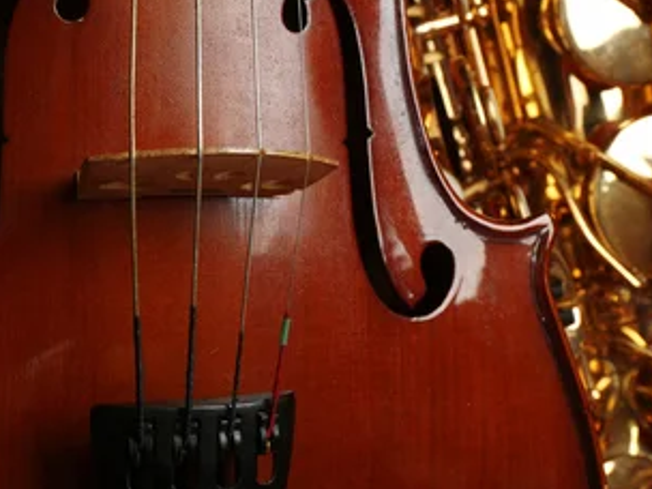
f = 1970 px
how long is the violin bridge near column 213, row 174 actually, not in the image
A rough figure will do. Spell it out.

Forty-two millimetres.

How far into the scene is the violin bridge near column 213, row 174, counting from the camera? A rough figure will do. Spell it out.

Three hundred seventeen millimetres.

